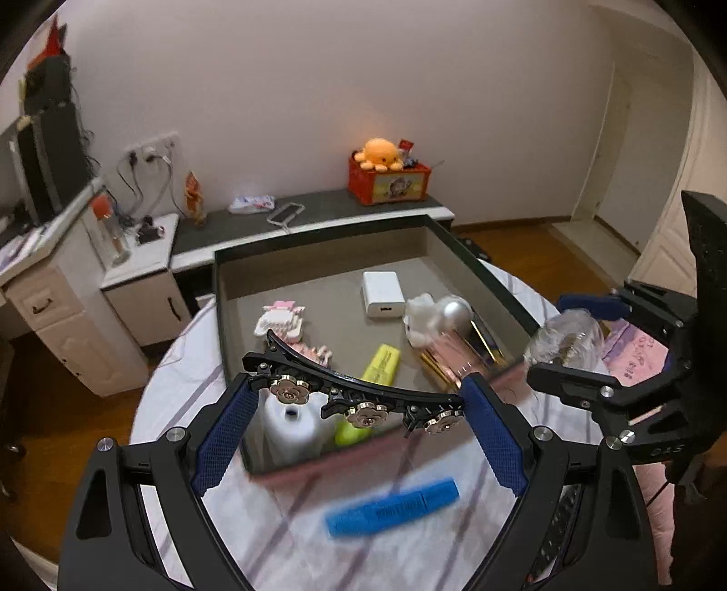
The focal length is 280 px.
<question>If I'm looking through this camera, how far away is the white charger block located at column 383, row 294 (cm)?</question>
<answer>approx. 29.7 centimetres</answer>
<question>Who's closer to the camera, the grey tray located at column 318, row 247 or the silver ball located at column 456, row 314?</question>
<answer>the silver ball</answer>
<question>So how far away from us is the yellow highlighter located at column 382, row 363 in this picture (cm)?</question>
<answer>approx. 24.9 centimetres</answer>
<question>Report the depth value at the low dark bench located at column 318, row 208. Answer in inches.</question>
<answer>approx. 43.7 inches</answer>
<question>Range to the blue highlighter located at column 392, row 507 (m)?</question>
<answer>approx. 0.162 metres</answer>
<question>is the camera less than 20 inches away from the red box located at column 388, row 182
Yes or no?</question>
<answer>no</answer>
